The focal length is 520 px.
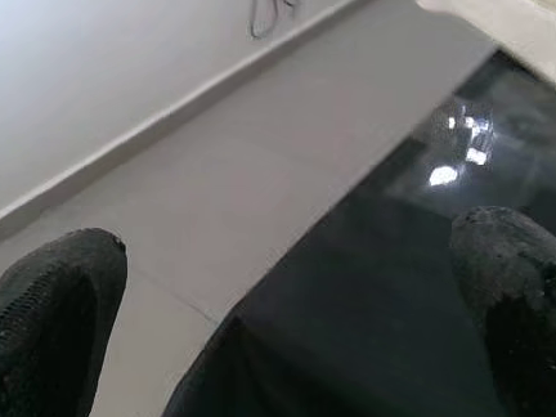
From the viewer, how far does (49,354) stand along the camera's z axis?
7.0 centimetres

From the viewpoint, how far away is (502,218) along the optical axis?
0.092 meters

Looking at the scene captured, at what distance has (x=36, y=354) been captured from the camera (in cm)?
6.8

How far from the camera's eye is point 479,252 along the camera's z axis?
0.300 feet

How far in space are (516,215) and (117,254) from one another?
7.2cm

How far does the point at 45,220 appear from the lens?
115.7 centimetres

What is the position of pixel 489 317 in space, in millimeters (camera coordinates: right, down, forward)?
(34, 18, 88)

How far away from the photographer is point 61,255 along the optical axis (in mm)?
81

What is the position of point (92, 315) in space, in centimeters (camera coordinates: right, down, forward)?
(-3.0, 1.7, 8.4)

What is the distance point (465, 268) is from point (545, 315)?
0.080 feet

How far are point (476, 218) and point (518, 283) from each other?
19mm

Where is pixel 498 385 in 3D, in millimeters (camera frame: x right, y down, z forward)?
(35, 28, 88)

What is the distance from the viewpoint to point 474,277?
9.4 cm

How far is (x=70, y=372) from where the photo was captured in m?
0.076

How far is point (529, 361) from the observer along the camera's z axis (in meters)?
0.078
